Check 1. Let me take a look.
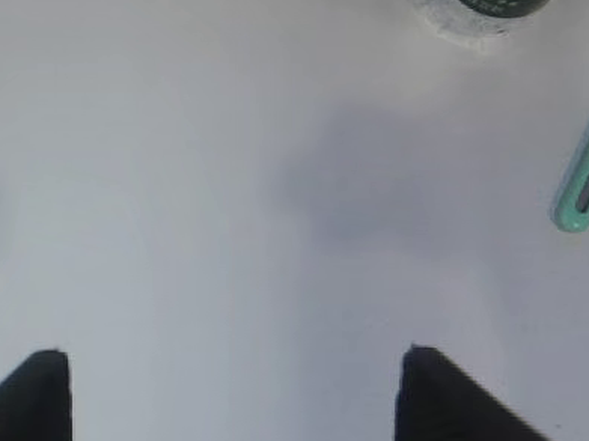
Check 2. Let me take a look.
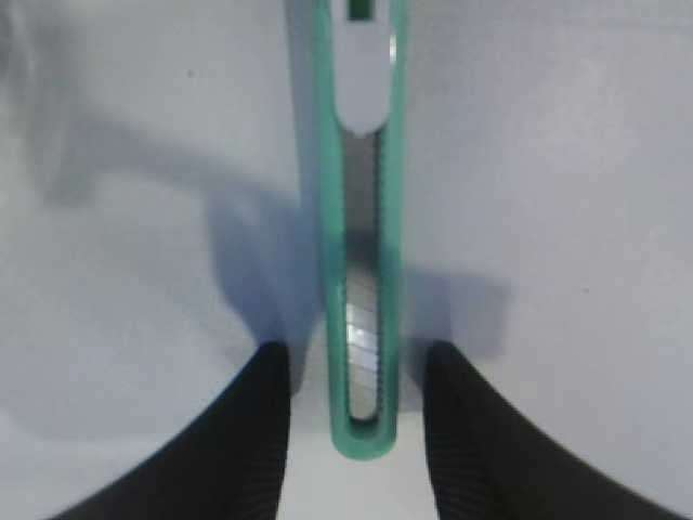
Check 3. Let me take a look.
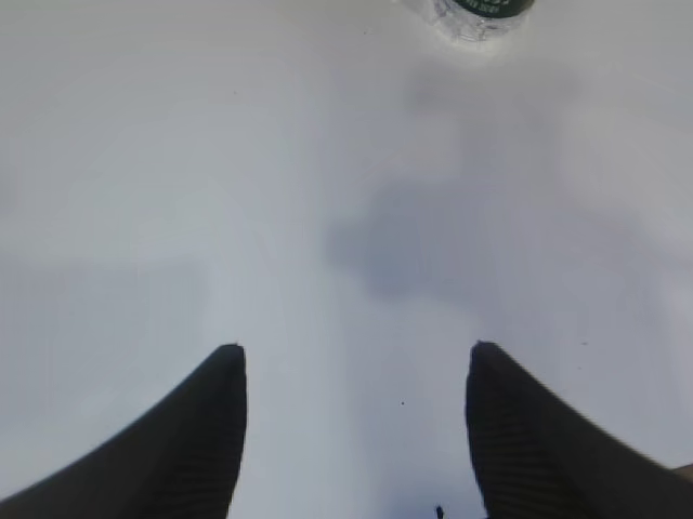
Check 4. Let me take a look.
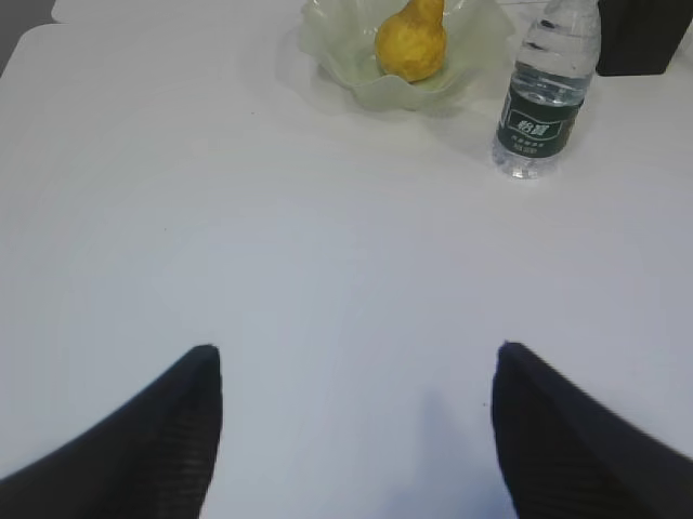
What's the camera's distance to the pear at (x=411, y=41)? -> Approximately 51.5 centimeters
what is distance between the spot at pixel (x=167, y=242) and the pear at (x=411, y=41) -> Approximately 29.6 centimeters
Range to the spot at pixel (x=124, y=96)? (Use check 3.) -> Approximately 30.0 centimeters
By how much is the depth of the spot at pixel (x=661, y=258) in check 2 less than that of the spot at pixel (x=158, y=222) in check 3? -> 17.7 centimeters
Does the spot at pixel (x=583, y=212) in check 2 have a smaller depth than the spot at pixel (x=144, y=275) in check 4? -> Yep
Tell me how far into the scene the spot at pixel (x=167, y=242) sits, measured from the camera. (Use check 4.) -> Approximately 42.6 centimeters
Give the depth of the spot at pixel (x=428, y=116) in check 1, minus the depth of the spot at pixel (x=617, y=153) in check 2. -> 26.6 centimeters
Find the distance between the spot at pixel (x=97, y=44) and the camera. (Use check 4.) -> Approximately 60.0 centimeters
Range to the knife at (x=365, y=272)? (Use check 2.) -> Approximately 10.3 centimeters
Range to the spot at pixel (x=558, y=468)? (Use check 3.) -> Approximately 7.3 centimeters
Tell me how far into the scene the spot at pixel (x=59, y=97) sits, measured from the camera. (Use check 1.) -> Approximately 34.0 centimeters
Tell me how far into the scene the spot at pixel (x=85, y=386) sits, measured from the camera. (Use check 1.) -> Approximately 32.1 centimeters
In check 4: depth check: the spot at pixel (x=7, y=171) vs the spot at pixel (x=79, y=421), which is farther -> The spot at pixel (x=7, y=171)
